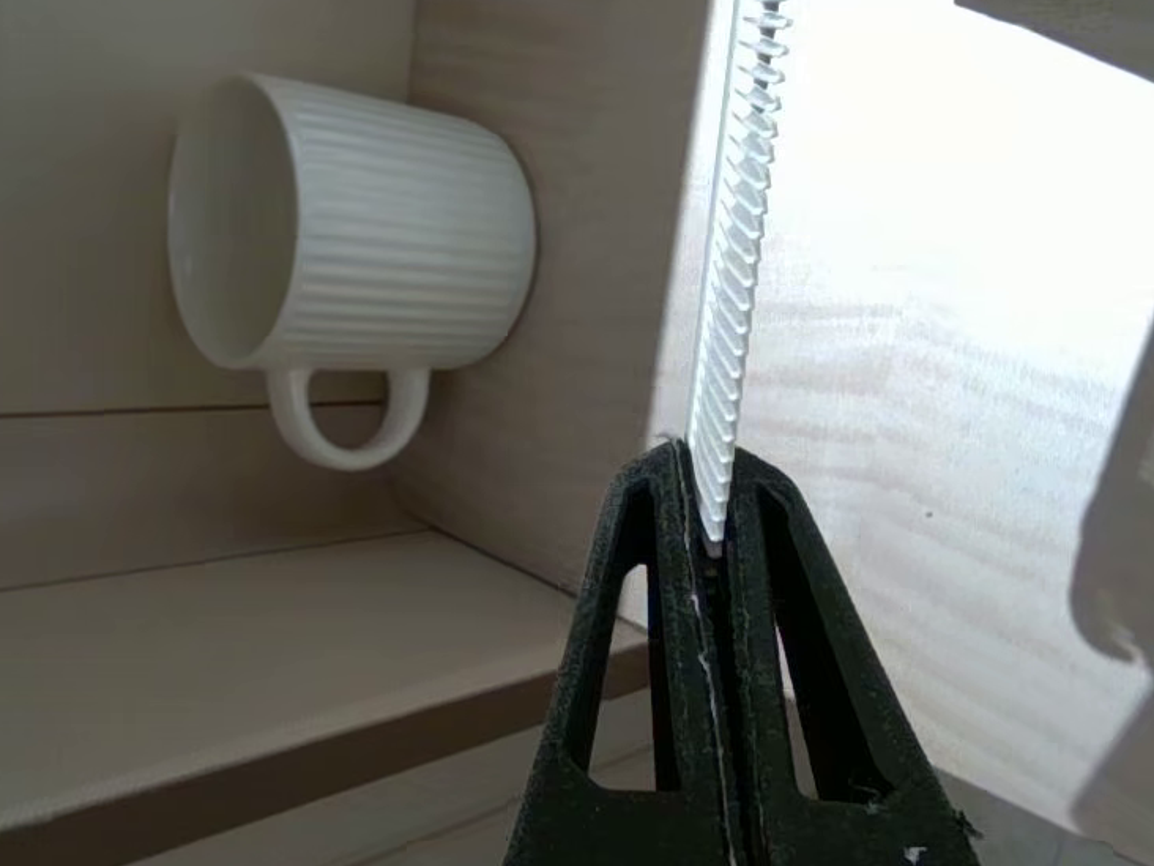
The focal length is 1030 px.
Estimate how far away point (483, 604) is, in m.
0.35
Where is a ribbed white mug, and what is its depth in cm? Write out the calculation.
Pixel: (352, 237)
Edges: (299, 454), (377, 100)
Span in pixels = sqrt((377 - 299)^2 + (454 - 100)^2) = 362 px
Actual span ≈ 11.7 cm
Distance = focal length * actual span / span in pixels = 1030 * 11.7 / 362 = 33.3 cm
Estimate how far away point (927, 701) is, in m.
0.28
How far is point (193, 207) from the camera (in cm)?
34.2
